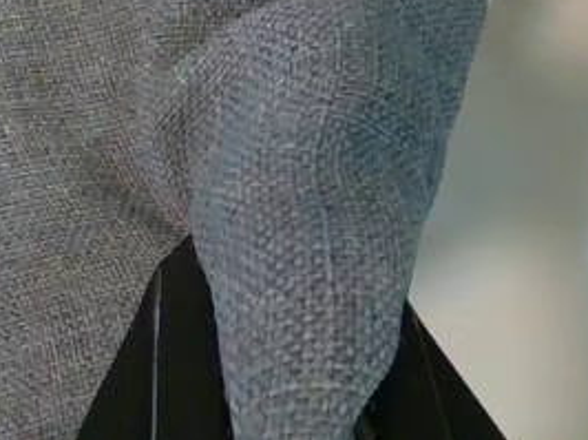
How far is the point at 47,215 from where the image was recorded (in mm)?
119

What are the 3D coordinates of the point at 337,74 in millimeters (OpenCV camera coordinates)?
(4, -14, 88)

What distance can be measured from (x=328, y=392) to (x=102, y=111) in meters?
0.06

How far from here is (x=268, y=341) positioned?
0.243 ft

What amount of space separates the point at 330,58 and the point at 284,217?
19 mm

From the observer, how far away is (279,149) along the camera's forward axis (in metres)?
0.08

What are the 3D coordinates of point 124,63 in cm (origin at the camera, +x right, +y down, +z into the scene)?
(-2.3, -2.1, 11.7)

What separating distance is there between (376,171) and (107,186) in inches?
1.84

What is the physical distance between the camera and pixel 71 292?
11.7 cm

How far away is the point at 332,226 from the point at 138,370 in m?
0.02

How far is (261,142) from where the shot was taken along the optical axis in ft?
0.27

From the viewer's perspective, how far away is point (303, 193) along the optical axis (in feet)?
0.26

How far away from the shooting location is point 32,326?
0.385 ft

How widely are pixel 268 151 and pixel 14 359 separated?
0.180ft

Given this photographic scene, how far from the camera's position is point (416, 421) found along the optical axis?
76mm

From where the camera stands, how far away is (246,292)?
0.251ft

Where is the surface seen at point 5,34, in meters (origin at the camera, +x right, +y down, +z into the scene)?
(-0.042, -0.027, 0.125)

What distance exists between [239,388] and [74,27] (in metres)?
0.07
